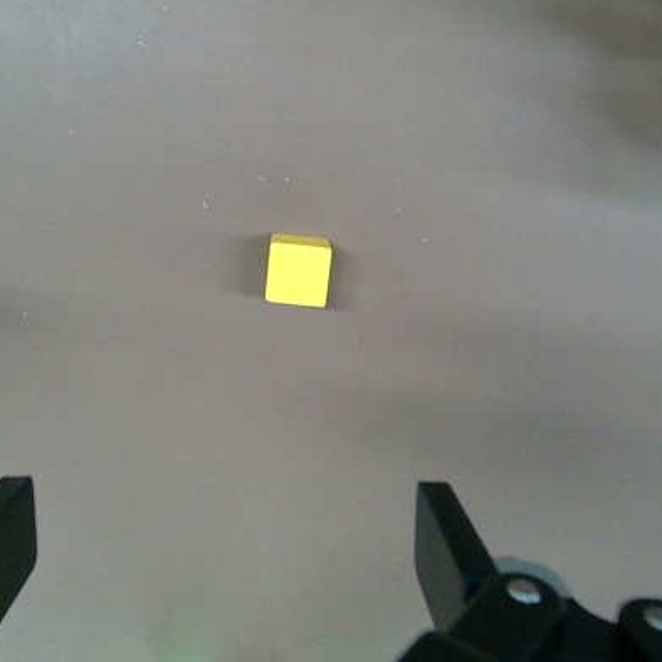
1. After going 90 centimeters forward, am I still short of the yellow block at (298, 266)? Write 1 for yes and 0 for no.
0
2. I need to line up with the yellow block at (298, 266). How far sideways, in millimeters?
33 right
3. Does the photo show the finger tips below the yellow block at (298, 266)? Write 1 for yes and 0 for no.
1
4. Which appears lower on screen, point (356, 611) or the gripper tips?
point (356, 611)
